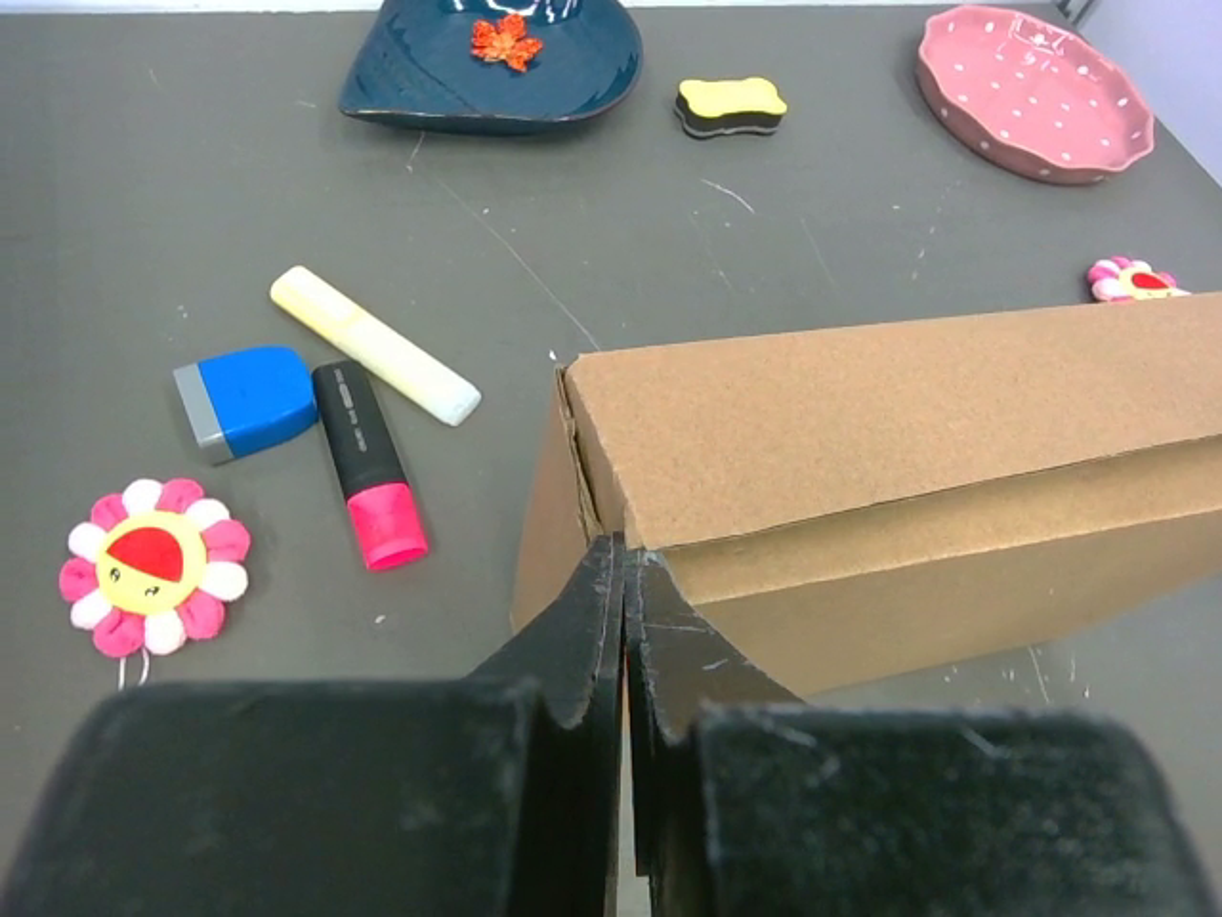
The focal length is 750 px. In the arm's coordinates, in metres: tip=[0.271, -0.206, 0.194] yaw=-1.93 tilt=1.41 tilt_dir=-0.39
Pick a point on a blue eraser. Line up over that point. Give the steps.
Blue eraser: at (249, 400)
Going straight down, the gripper lands at: (625, 555)
Error right in the image ≈ -0.138 m
Error up in the image ≈ 0.128 m
Image right, in the arm's axes = (cos(yaw), sin(yaw)) = (cos(-1.93), sin(-1.93)) = (-0.352, -0.936)
Image up, in the arm's axes = (-sin(yaw), cos(yaw)) = (0.936, -0.352)
Move = error right · image right + error up · image up = -0.138 · (-0.352, -0.936) + 0.128 · (0.936, -0.352) = (0.168, 0.084) m
New position = tip + move = (0.271, -0.206) + (0.168, 0.084) = (0.439, -0.122) m
Length of the move = √(0.168² + 0.084²) = 0.188 m
Lined up already (within 0.02 m)? 0.188 ≥ 0.02, so no
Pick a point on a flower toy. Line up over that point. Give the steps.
Flower toy: at (159, 549)
Going straight down, the gripper lands at: (625, 555)
Error right in the image ≈ -0.154 m
Error up in the image ≈ 0.057 m
Image right, in the arm's axes = (cos(yaw), sin(yaw)) = (cos(-1.93), sin(-1.93)) = (-0.352, -0.936)
Image up, in the arm's axes = (-sin(yaw), cos(yaw)) = (0.936, -0.352)
Move = error right · image right + error up · image up = -0.154 · (-0.352, -0.936) + 0.057 · (0.936, -0.352) = (0.108, 0.124) m
New position = tip + move = (0.271, -0.206) + (0.108, 0.124) = (0.379, -0.082) m
Length of the move = √(0.108² + 0.124²) = 0.164 m
Lined up already (within 0.02 m)? 0.164 ≥ 0.02, so no
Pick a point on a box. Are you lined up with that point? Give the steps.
Box: at (875, 501)
Going straight down, the gripper lands at: (625, 555)
Error right in the image ≈ 0.047 m
Error up in the image ≈ 0.009 m
Image right, in the arm's axes = (cos(yaw), sin(yaw)) = (cos(-1.93), sin(-1.93)) = (-0.352, -0.936)
Image up, in the arm's axes = (-sin(yaw), cos(yaw)) = (0.936, -0.352)
Move = error right · image right + error up · image up = 0.047 · (-0.352, -0.936) + 0.009 · (0.936, -0.352) = (-0.008, -0.047) m
New position = tip + move = (0.271, -0.206) + (-0.008, -0.047) = (0.263, -0.253) m
Length of the move = √((-0.008)² + (-0.047)²) = 0.048 m
Lined up (within 0.02 m)? 0.048 ≥ 0.02, so no
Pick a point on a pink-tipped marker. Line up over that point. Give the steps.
Pink-tipped marker: at (371, 476)
Going straight down, the gripper lands at: (625, 555)
Error right in the image ≈ -0.081 m
Error up in the image ≈ 0.099 m
Image right, in the arm's axes = (cos(yaw), sin(yaw)) = (cos(-1.93), sin(-1.93)) = (-0.352, -0.936)
Image up, in the arm's axes = (-sin(yaw), cos(yaw)) = (0.936, -0.352)
Move = error right · image right + error up · image up = -0.081 · (-0.352, -0.936) + 0.099 · (0.936, -0.352) = (0.121, 0.041) m
New position = tip + move = (0.271, -0.206) + (0.121, 0.041) = (0.392, -0.165) m
Length of the move = √(0.121² + 0.041²) = 0.128 m
Lined up already (within 0.02 m)? 0.128 ≥ 0.02, so no
